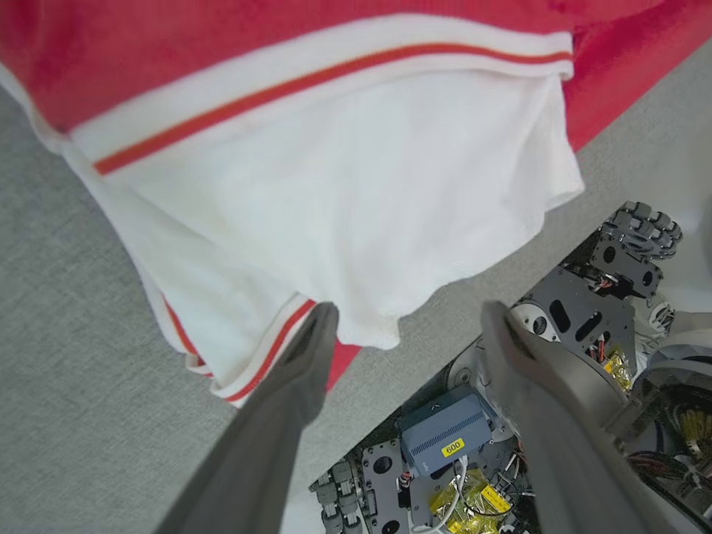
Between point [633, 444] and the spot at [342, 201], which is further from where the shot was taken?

point [633, 444]

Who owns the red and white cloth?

I can't tell from the photo who owns it.

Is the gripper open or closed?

It's open.

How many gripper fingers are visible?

There are two gripper fingers visible.

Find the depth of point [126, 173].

0.116m

